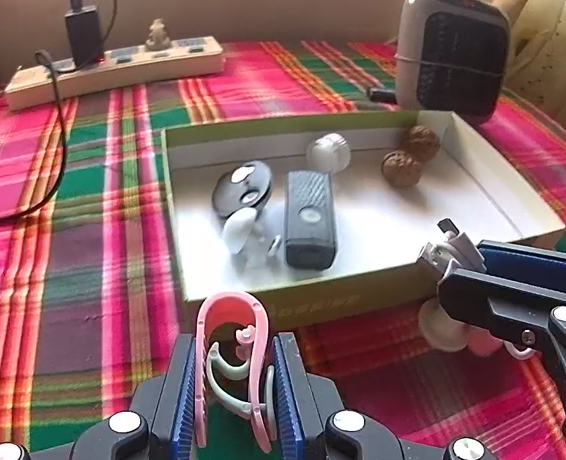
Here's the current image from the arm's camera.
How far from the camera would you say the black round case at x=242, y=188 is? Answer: Its depth is about 9.2 inches.
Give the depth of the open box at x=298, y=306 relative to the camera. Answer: Approximately 6.8 inches.
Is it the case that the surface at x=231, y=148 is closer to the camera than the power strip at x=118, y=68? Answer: yes
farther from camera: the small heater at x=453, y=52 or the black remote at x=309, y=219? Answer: Farther: the small heater
